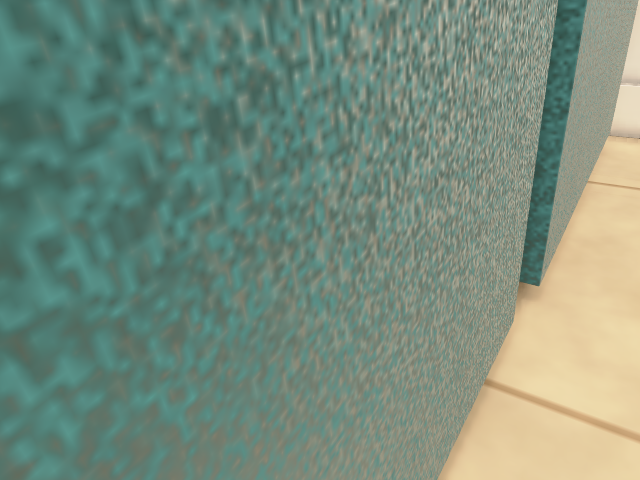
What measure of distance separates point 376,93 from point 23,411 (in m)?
0.147

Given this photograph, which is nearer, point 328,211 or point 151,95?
point 151,95

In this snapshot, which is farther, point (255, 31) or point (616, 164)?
point (616, 164)

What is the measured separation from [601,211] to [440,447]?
2.159ft

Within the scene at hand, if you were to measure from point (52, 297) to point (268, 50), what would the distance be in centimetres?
8.0

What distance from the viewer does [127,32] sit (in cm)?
9.5

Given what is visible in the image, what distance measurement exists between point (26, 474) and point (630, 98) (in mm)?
1315

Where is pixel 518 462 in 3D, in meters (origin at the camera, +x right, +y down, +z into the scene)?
(0.195, 0.219, 0.479)

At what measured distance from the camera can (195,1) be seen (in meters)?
0.106

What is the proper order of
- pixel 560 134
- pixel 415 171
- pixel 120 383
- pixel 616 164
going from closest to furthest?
pixel 120 383 < pixel 415 171 < pixel 560 134 < pixel 616 164

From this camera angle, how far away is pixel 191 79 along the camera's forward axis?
0.110 m

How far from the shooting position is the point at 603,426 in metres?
0.503

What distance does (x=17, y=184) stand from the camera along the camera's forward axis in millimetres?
84

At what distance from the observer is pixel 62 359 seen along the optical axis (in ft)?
0.323

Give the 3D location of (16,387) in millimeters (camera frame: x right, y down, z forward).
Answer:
(-57, 28, 92)

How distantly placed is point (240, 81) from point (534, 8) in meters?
0.305

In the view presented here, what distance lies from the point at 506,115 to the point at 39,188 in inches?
12.76

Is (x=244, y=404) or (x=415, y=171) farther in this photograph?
(x=415, y=171)

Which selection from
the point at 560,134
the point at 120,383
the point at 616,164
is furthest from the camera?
the point at 616,164

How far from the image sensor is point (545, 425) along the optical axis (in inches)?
20.11

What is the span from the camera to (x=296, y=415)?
18.5cm

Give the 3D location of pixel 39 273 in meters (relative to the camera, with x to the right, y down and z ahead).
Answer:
(-0.052, 0.006, 0.091)

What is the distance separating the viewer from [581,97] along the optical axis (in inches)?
22.27
